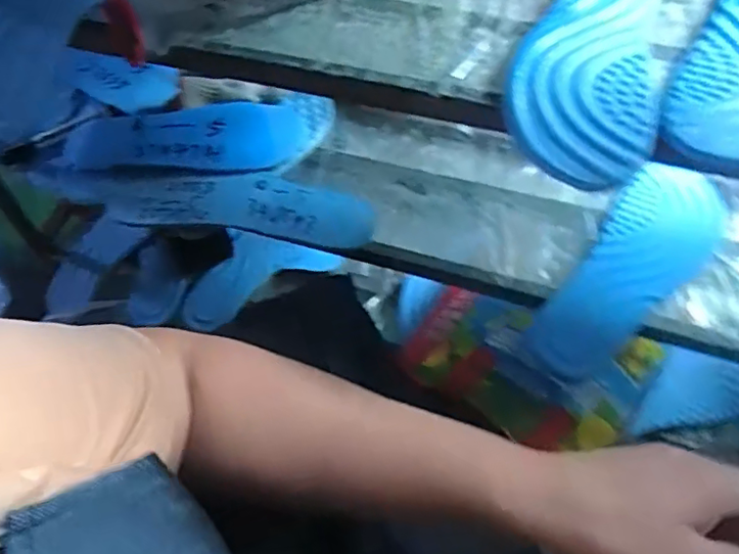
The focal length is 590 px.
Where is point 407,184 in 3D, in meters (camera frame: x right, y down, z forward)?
(0.035, -0.091, 0.573)

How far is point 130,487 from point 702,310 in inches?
19.22

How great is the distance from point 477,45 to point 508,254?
0.747ft

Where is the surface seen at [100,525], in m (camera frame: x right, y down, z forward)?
(-0.096, 0.088, 0.211)

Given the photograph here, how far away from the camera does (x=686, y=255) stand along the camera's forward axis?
0.539 m

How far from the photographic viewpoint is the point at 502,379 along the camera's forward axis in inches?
22.88

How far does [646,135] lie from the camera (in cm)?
34.5

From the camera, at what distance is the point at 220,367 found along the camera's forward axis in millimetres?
359

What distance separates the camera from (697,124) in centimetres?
35.2

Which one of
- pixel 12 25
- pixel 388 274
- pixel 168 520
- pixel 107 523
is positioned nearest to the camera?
pixel 107 523

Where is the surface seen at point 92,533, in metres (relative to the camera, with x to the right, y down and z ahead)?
(-0.098, 0.089, 0.208)

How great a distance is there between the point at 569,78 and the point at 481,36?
2.88 inches

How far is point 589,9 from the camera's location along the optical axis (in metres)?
0.415

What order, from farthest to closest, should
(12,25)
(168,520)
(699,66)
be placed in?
(12,25), (699,66), (168,520)

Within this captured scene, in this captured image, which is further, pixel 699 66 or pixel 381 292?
pixel 381 292

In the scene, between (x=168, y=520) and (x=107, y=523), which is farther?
(x=168, y=520)

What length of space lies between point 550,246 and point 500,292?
77mm

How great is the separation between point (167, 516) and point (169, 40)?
0.430 meters

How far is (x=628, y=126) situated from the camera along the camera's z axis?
349mm

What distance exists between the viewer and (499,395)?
0.590m

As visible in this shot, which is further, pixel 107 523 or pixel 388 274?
pixel 388 274

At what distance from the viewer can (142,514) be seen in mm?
227

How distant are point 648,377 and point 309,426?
1.279ft
